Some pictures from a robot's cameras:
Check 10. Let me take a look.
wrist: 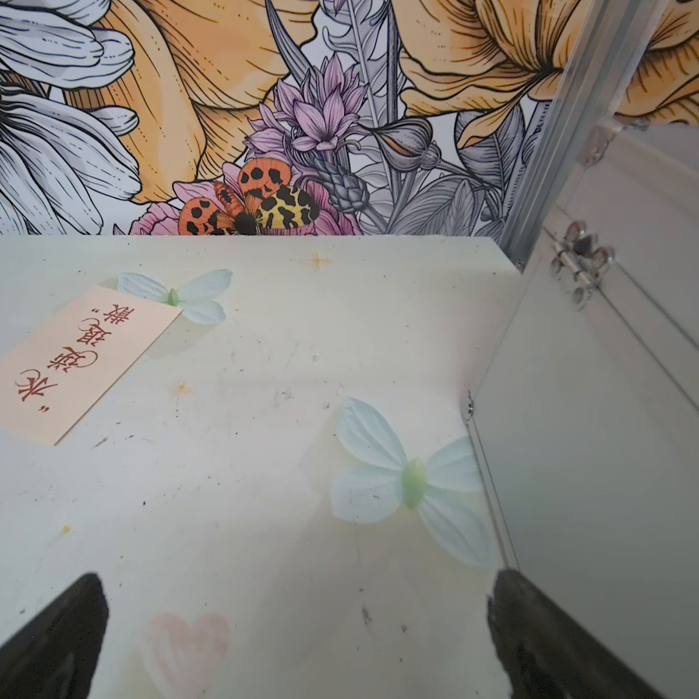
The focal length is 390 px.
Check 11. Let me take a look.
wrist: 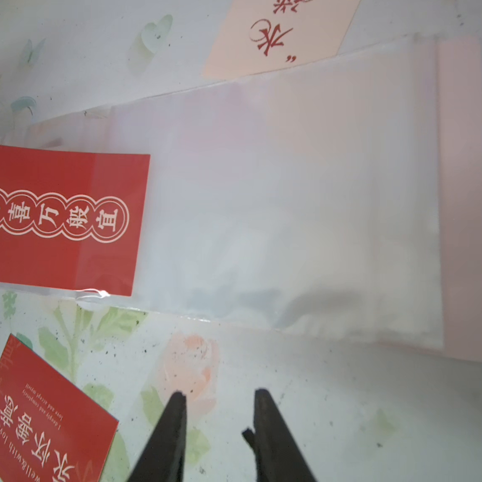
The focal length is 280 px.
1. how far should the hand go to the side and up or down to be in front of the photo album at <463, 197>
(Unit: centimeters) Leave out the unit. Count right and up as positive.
(11.3, 4.7)
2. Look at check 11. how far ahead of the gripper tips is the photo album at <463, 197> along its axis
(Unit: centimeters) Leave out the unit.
6.4
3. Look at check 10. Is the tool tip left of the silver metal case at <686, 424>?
Yep
